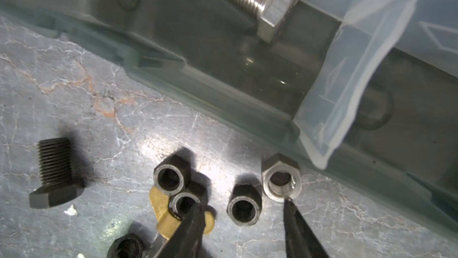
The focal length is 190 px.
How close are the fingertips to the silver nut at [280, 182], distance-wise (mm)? 40 millimeters.
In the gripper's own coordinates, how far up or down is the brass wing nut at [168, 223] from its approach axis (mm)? Down by 28 millimeters.
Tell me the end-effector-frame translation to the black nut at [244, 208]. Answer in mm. Left by 1 millimeter, down by 23 millimeters, forward by 23 millimeters.
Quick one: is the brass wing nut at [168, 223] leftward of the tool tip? Yes.
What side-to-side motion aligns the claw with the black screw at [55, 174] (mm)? Left by 127 millimeters.
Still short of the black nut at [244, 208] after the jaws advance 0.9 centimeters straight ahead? Yes.
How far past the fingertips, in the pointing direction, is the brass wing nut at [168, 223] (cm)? 1.5 centimeters.
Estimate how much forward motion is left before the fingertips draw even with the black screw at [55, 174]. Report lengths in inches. 1.2 inches.
